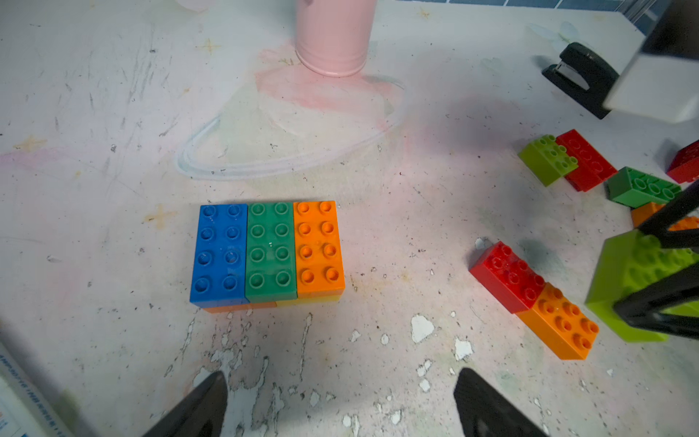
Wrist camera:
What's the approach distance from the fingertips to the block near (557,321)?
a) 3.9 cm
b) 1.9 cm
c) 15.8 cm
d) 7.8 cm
d
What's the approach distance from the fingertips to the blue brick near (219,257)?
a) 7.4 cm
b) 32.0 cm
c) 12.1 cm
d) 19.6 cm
a
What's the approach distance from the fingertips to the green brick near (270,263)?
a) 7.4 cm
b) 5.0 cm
a
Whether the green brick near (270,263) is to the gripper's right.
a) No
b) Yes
a
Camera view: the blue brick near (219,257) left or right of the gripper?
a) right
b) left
b
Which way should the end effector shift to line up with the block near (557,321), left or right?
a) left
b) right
b
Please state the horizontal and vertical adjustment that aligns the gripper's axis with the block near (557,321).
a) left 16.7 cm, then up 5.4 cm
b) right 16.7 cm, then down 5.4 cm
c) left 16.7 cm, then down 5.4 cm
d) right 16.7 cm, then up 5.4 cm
b
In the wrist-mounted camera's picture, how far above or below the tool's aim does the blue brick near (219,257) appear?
up 0.3 cm
